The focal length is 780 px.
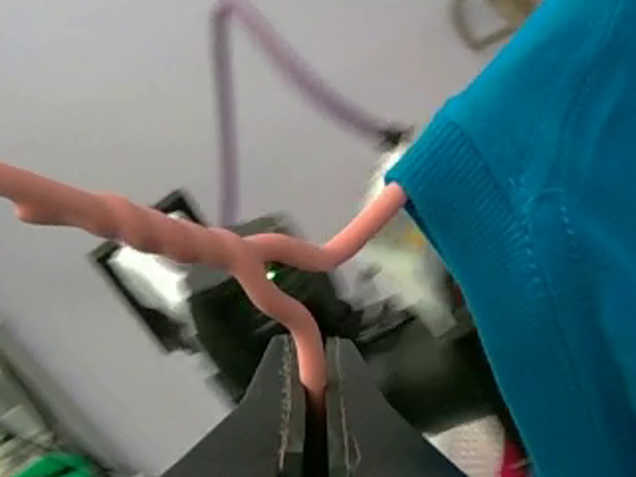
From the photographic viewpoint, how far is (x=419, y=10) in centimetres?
84.2

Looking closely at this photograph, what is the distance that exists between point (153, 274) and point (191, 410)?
46.6 centimetres

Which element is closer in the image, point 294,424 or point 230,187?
point 294,424

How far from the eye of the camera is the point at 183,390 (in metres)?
0.949

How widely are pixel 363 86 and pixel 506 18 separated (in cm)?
16.7

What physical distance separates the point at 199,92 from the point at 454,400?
1.917 ft

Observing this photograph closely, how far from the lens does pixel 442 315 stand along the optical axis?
0.315 metres

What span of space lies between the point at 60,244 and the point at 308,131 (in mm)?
299

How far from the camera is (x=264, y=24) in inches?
32.18

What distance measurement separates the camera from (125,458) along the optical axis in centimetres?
96.2

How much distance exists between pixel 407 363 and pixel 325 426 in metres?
0.237

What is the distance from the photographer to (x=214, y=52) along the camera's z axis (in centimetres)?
81.6

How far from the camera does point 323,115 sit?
86.1 cm

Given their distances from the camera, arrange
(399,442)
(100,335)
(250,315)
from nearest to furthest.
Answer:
(399,442), (250,315), (100,335)

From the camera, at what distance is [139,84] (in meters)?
0.812

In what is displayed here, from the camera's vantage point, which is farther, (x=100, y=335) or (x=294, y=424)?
(x=100, y=335)

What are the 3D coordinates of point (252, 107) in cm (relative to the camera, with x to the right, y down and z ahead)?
(-7.1, -14.1, 84.3)

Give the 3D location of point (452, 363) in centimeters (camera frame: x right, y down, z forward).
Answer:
(5.4, 5.0, 31.1)

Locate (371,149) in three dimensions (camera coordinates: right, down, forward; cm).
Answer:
(6.1, -10.2, 89.0)

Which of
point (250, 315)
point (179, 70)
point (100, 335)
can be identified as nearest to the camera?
point (250, 315)

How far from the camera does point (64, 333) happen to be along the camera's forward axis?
0.889 metres

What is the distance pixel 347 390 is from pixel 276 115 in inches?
30.01
